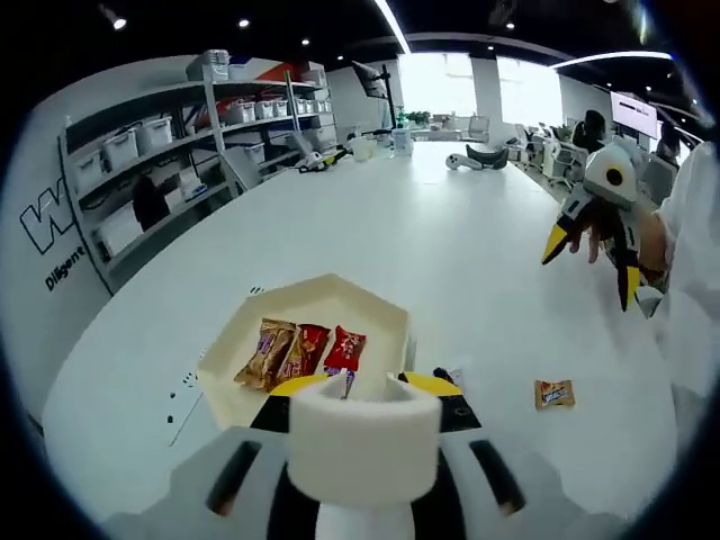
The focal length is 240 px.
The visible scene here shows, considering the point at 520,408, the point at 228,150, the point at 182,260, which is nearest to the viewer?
the point at 520,408

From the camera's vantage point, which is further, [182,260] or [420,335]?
[182,260]

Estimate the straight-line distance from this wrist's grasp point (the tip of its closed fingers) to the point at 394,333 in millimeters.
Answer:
101

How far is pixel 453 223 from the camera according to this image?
0.415 meters

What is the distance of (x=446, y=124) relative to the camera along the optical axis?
2.737 metres

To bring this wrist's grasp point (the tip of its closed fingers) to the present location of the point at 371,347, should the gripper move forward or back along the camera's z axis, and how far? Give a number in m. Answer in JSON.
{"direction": "forward", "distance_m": 0.095}

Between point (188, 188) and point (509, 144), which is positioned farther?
point (509, 144)

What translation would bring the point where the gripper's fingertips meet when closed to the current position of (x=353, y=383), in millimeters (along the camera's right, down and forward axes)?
(-7, 48, 66)

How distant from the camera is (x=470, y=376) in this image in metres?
0.182

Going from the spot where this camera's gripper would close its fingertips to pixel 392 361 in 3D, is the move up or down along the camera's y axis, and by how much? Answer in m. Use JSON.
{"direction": "down", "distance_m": 0.031}

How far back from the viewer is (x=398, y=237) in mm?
396

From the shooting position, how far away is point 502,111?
145.32 inches

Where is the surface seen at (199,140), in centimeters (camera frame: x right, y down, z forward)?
(-158.9, -124.4, 161.6)

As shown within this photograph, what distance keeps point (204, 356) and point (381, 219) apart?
38.5cm

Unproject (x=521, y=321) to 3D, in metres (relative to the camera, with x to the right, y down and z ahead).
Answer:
(0.173, 0.057, 0.217)

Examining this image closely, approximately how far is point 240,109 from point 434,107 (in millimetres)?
4048

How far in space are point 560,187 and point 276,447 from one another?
14.489ft

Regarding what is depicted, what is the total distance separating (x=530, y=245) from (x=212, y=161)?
292.4 cm

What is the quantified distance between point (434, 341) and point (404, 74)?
5737 mm

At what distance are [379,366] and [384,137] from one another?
1.897 metres

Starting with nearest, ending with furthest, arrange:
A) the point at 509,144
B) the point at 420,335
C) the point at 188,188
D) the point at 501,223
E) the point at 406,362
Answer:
the point at 406,362
the point at 420,335
the point at 501,223
the point at 188,188
the point at 509,144

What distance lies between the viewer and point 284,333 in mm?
228

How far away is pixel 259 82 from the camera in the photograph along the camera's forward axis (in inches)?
77.10

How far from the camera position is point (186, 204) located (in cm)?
153.0

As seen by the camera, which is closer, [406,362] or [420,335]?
[406,362]

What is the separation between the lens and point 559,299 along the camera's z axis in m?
0.224

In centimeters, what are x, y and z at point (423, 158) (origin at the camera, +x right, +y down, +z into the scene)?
(26.8, -50.9, 97.9)
